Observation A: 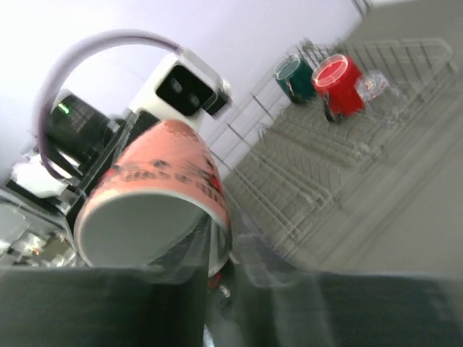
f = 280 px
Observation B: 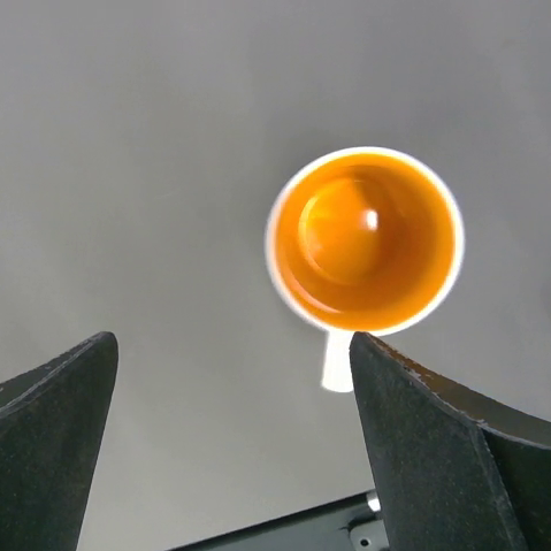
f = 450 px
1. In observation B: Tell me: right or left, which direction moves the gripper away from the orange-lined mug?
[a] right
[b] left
b
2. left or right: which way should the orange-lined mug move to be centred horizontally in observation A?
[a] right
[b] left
a
